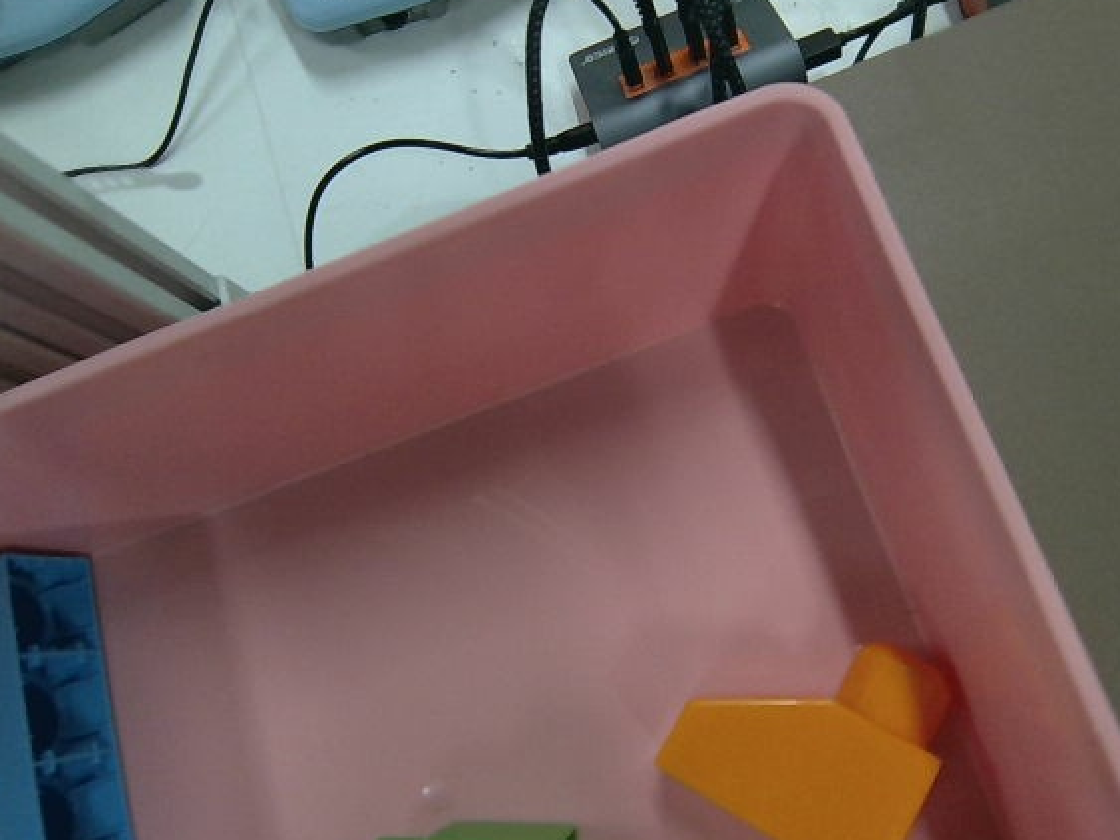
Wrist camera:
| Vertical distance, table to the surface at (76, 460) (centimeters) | 6 |
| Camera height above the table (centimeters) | 28 |
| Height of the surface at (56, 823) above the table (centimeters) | 3 |
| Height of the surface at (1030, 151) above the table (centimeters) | 0 |
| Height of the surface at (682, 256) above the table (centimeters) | 5 |
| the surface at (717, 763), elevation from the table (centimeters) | 3 |
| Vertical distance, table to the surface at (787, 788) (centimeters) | 3 |
